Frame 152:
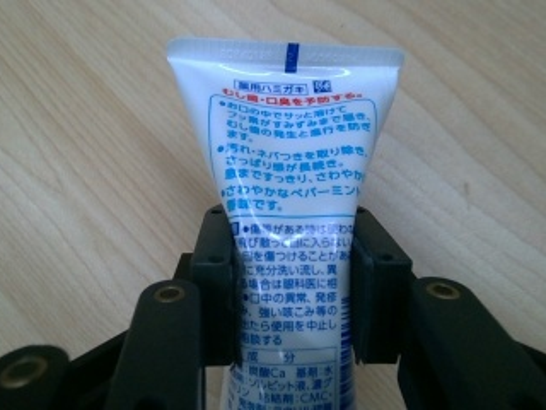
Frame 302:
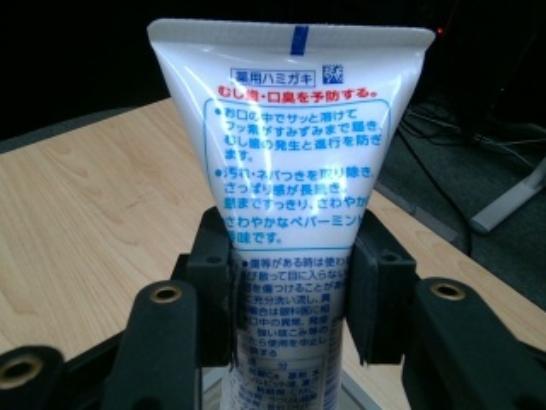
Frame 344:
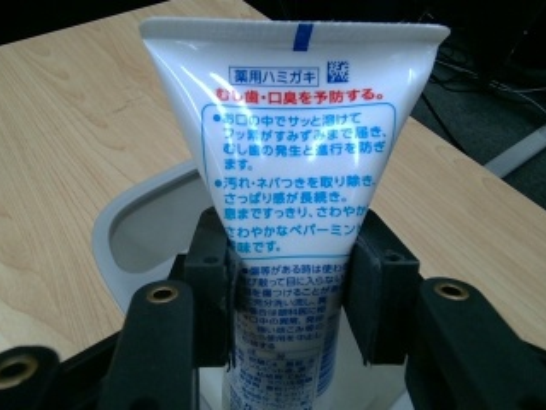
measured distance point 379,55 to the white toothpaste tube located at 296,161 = 3 cm
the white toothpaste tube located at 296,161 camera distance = 8 cm
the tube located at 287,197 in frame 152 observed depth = 8 cm
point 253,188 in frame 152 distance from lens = 8 cm
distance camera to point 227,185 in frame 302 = 8 cm
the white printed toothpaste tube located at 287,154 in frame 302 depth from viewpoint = 8 cm
